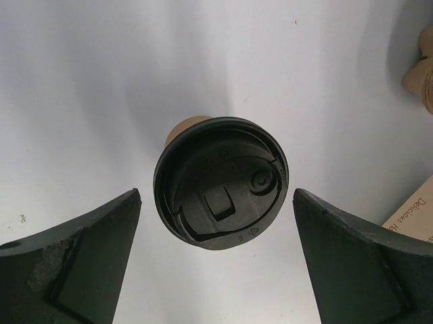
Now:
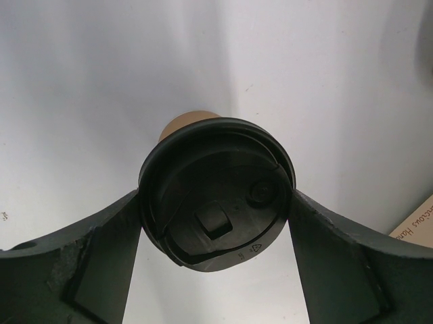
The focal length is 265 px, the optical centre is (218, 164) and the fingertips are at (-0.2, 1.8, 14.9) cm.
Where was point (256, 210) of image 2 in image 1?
[256, 196]
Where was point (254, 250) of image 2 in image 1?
[252, 234]
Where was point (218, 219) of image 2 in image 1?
[223, 203]
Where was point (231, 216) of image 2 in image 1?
[234, 200]
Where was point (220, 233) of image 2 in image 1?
[225, 216]
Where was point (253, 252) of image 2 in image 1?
[251, 235]
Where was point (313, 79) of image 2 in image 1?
[301, 90]
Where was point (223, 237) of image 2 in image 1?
[227, 219]
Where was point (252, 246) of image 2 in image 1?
[251, 230]
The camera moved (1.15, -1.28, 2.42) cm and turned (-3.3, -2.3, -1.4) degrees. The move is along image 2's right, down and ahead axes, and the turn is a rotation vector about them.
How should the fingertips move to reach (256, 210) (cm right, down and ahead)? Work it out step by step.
In image 1: (256, 196)
Lens distortion: small
Without the rotation = (256, 196) rotated by (3.3, 2.3, 1.4) degrees = (266, 182)
Parallax in y = 182 - 210 = -28 px
Pixels from centre = 182 - 164 = 18 px
Depth = (focal length * move down - pixels from centre * move ahead) / parallax = (265 * (-1.28) - 18 * 2.42) / (-28) = (-339.2 - 43.56) / (-28) = -382.76 / (-28) = 13.7 cm
Right of the camera = (x - centre x) * depth / focal length = (256 - 218) * 13.7 / 265 = 2.0 cm
Down from the camera = (y - centre y) * depth / focal length = (210 - 164) * 13.7 / 265 = 2.4 cm
From the fingertips = (right, down, depth) - fingertips = (2.0, 2.4, 13.7) - (-0.2, 1.8, 14.9) = (2.2, 0.6, -1.2) cm
Is that point where the fingertips would close? maybe
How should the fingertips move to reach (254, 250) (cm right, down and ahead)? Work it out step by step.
In image 1: (252, 234)
Lens distortion: small
Without the rotation = (252, 234) rotated by (3.3, 2.3, 1.4) degrees = (261, 219)
Parallax in y = 219 - 250 = -31 px
Pixels from centre = 219 - 164 = 55 px
Depth = (focal length * move down - pixels from centre * move ahead) / parallax = (265 * (-1.28) - 55 * 2.42) / (-31) = (-339.2 - 133.1) / (-31) = -472.3 / (-31) = 15.2 cm
Right of the camera = (x - centre x) * depth / focal length = (254 - 218) * 15.2 / 265 = 2.1 cm
Down from the camera = (y - centre y) * depth / focal length = (250 - 164) * 15.2 / 265 = 4.9 cm
From the fingertips = (right, down, depth) - fingertips = (2.1, 4.9, 15.2) - (-0.2, 1.8, 14.9) = (2.3, 3.1, 0.3) cm
Is that point where the fingertips would close? no
